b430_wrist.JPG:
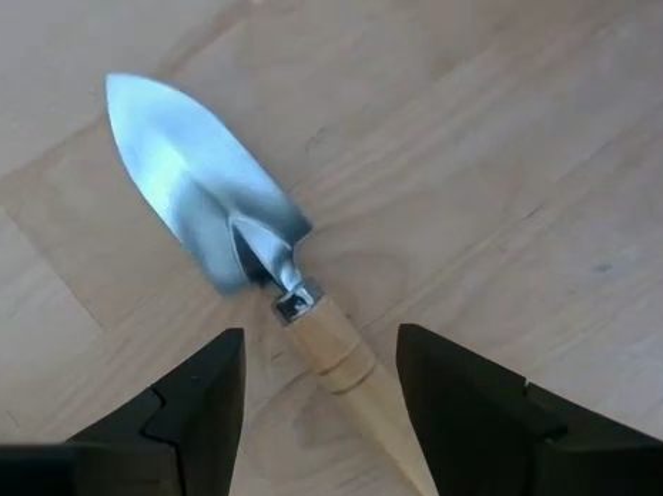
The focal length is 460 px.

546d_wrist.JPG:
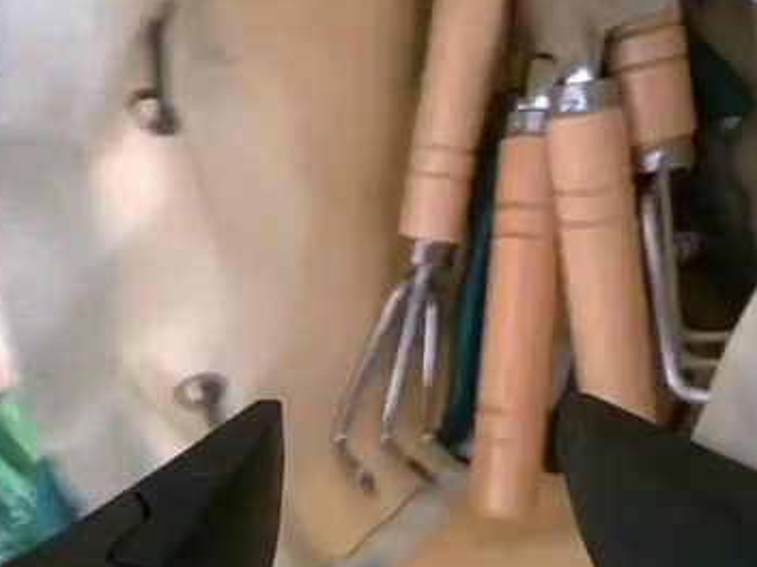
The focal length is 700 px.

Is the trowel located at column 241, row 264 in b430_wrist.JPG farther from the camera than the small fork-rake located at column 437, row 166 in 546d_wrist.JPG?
No.
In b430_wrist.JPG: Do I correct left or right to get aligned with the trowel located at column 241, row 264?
Left.
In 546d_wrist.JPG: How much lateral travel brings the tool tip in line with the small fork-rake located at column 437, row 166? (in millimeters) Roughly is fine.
11 mm to the right.
